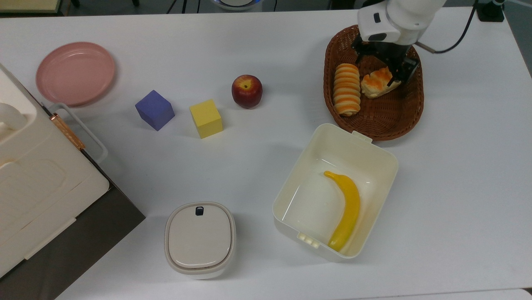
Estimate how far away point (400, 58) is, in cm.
78.6
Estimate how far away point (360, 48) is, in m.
0.853
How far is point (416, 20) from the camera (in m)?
0.656
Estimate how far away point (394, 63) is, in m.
0.808
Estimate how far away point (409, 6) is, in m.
0.630
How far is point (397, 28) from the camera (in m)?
0.683
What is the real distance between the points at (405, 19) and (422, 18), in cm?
2.7
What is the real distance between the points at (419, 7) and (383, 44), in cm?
13.2
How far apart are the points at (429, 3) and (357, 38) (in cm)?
22.4
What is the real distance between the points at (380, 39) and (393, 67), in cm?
12.2
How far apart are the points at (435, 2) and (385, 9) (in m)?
0.101
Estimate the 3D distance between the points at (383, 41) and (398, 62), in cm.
8.0
